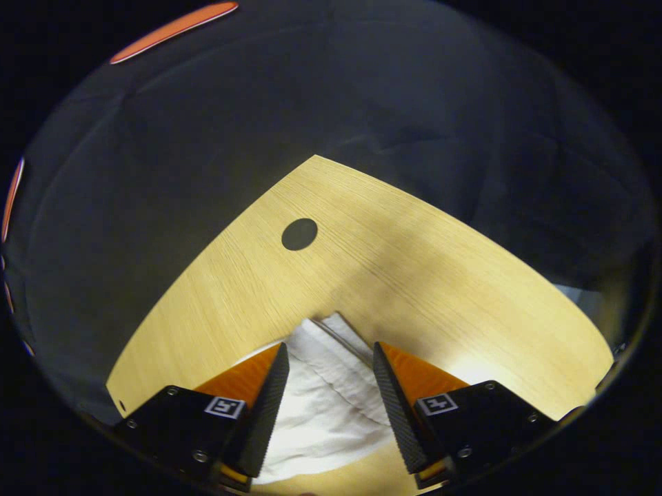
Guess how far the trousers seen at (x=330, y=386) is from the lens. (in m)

0.168 meters

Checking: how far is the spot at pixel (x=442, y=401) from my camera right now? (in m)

0.060 meters

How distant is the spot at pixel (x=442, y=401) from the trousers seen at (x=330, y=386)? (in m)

0.140 meters

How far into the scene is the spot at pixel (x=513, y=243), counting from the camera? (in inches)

24.7 inches

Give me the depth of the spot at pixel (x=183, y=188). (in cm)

25.4 centimeters

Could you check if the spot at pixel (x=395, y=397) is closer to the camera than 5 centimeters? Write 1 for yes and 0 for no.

0

